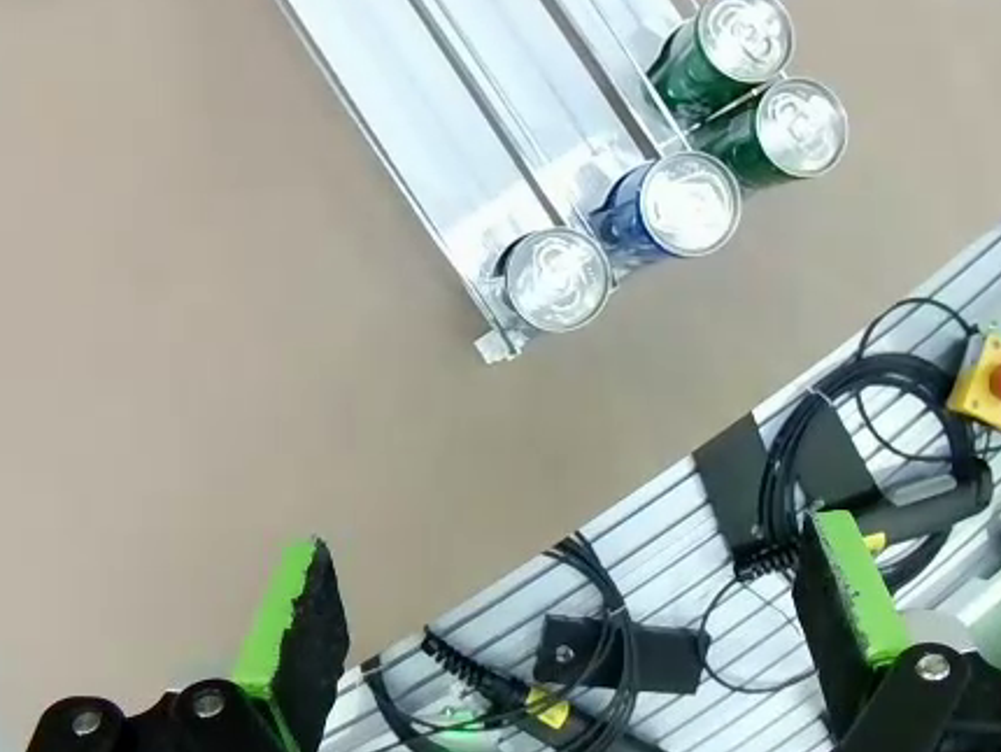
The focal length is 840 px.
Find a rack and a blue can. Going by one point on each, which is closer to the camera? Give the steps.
Rack: pixel (483, 12), depth ≈ 51.7 cm
Blue can: pixel (678, 206), depth ≈ 40.1 cm
Comparison: 40.1 < 51.7
Answer: blue can
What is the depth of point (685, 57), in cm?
42.5
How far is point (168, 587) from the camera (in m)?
0.53
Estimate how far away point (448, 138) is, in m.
0.52
